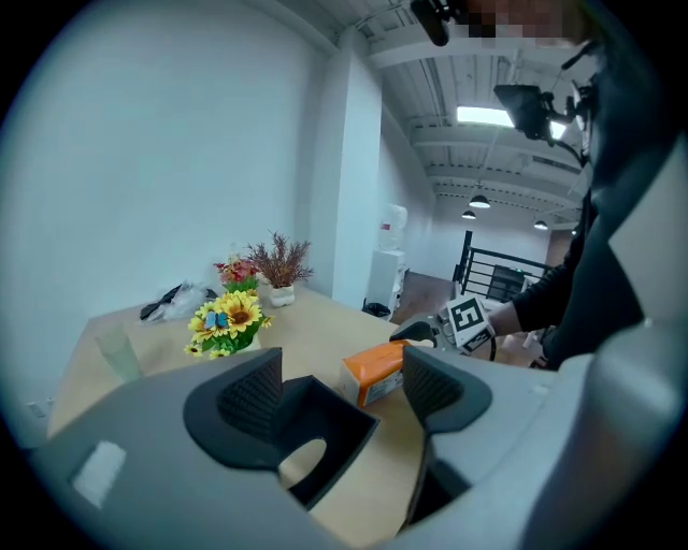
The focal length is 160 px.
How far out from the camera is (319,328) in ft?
1.665

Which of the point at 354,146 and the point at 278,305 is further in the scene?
the point at 354,146

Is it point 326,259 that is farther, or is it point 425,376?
point 326,259

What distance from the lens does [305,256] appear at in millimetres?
1222

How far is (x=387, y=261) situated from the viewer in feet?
5.255

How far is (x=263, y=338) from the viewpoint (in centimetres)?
42.5

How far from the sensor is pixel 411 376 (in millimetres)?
76

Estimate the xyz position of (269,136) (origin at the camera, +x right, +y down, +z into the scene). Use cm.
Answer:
(-42.6, -77.5, 72.2)

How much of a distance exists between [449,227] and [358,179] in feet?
14.479

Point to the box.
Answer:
[321, 424]

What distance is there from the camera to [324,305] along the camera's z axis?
0.652 m

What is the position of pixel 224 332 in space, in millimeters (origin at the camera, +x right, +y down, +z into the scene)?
(-204, 104, 231)

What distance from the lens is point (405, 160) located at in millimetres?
2485

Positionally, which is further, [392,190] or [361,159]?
[392,190]

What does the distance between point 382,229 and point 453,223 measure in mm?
3918

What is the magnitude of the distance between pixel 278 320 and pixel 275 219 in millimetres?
665

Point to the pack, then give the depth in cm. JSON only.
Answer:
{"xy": [376, 370], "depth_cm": 26.2}

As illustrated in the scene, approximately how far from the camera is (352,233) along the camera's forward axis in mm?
1177

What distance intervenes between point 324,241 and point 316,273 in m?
0.253
